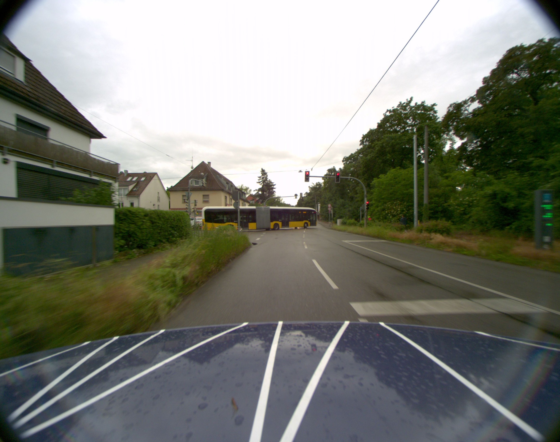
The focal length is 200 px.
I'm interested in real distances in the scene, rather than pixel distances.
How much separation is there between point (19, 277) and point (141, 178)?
4450 cm

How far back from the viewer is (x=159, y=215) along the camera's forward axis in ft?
31.9

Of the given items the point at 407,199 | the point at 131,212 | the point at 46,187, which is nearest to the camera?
the point at 131,212

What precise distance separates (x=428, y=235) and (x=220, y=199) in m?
33.5

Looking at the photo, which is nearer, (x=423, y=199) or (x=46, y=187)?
(x=46, y=187)

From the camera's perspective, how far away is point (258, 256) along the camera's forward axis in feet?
29.7

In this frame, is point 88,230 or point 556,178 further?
point 556,178

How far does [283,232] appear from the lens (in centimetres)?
2244

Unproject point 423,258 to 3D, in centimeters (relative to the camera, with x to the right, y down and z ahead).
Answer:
(568, 142, 787)

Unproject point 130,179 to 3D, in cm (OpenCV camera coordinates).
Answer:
(-3112, -909, 4067)

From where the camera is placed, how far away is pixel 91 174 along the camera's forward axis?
35.4 feet

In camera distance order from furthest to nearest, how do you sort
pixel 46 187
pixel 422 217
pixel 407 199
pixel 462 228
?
pixel 407 199, pixel 422 217, pixel 462 228, pixel 46 187

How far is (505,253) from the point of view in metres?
7.08

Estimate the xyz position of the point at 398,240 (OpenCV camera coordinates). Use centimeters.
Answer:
(765, 111, 1282)

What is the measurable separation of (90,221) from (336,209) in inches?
1774

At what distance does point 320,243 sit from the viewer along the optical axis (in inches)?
517

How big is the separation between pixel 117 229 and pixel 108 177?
22.4 feet

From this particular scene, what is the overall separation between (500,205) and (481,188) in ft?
5.06

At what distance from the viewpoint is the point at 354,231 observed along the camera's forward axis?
1979cm

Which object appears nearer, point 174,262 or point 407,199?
point 174,262

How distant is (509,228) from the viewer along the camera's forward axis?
12744mm

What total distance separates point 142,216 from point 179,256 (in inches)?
179

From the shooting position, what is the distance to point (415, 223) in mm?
20548
